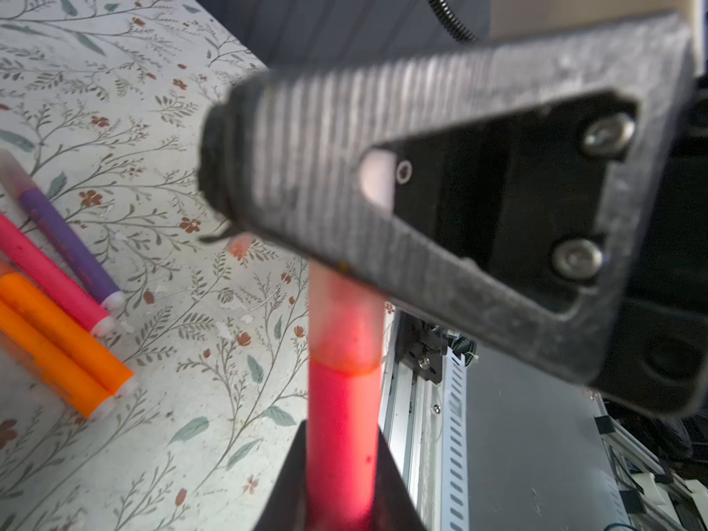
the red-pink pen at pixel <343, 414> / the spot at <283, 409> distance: 8.4 inches
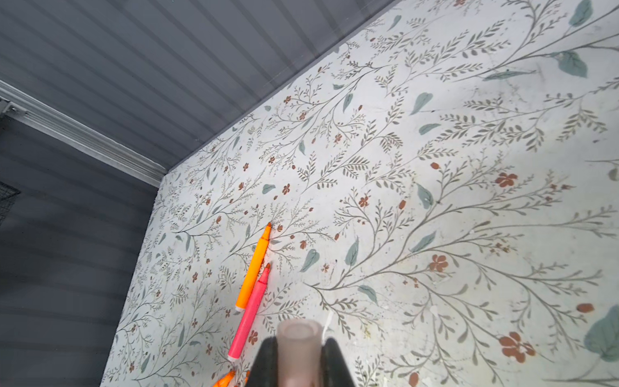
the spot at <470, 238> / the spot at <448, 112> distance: 5.4 inches
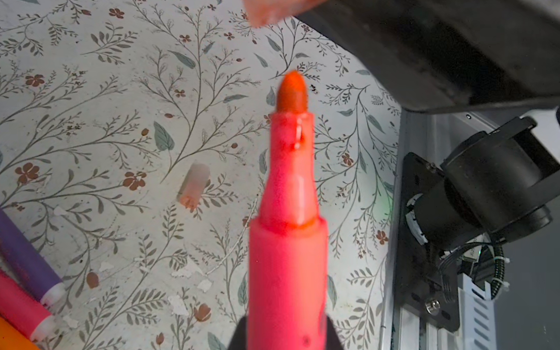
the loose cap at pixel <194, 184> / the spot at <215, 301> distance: 3.7 inches
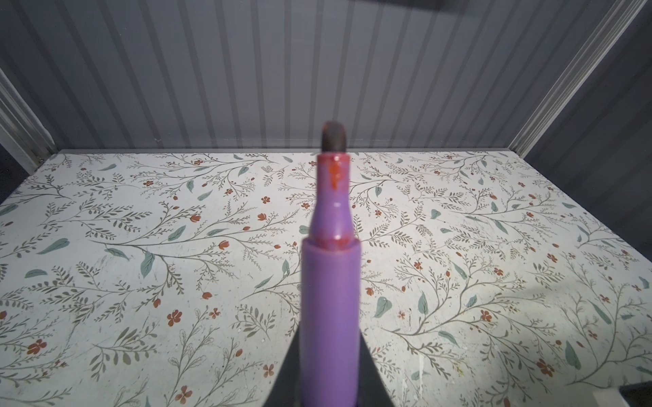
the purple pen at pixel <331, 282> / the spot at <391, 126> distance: 23.9 inches
